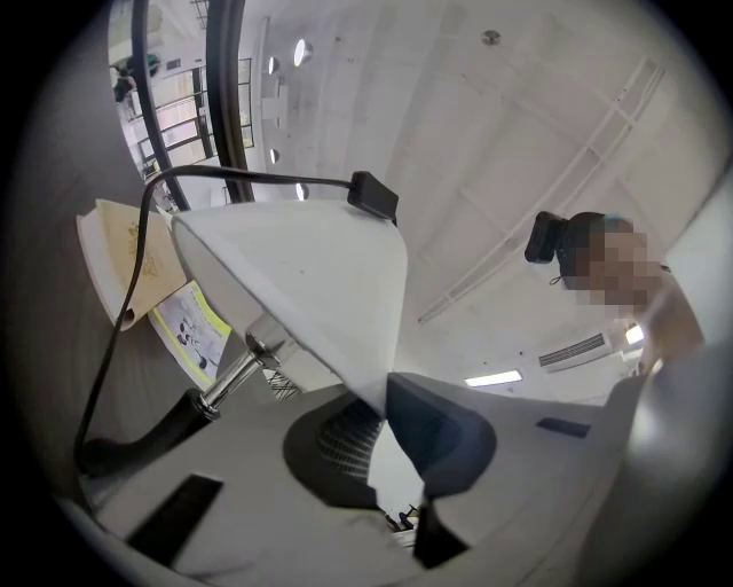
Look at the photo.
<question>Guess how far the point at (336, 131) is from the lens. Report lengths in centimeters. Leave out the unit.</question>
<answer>323.2</answer>
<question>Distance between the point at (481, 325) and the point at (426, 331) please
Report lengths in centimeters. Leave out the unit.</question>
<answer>137.2</answer>
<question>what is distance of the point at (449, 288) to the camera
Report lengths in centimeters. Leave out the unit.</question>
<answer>312.1</answer>
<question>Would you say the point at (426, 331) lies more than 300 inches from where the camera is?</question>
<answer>no</answer>
